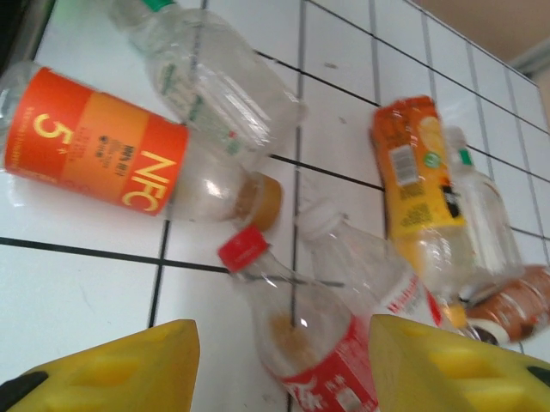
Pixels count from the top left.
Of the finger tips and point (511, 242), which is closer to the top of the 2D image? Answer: point (511, 242)
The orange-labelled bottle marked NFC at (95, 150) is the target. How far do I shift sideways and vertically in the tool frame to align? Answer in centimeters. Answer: left 8.9 cm and up 2.5 cm
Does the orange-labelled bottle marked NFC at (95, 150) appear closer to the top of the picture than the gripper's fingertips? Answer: yes
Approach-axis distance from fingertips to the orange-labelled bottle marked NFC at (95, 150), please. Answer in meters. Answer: approximately 0.091 m
